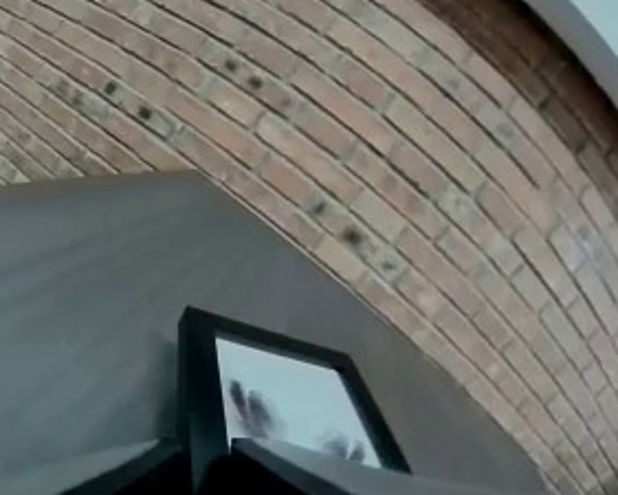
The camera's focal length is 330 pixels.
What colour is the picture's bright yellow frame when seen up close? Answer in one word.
Black

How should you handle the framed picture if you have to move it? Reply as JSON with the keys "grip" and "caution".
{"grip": "hold it firmly by the edges of the frame", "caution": "move slowly and avoid pressing on the picture's front"}

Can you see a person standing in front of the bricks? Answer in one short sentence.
No, there is nobody in front of the bricks.

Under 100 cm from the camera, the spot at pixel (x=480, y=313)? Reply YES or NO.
YES

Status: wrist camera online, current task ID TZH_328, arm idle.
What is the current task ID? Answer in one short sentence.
The current task ID is TZH_328.

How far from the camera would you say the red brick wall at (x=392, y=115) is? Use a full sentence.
From where the picture was taken, the red brick wall at (x=392, y=115) is about 65.3 cm away.

